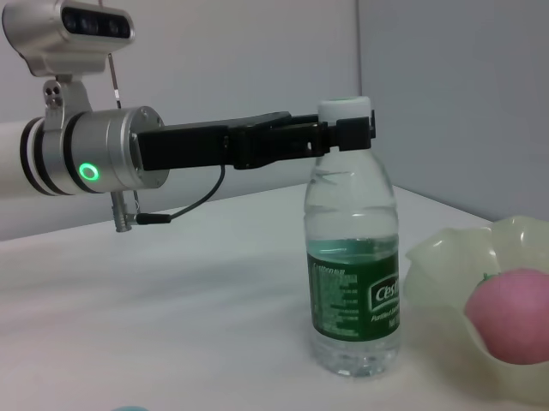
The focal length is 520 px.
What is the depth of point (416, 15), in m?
0.64
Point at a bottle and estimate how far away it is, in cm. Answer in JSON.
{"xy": [352, 220], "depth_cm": 30.7}
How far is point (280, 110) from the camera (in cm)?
76.1
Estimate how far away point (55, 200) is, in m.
0.70
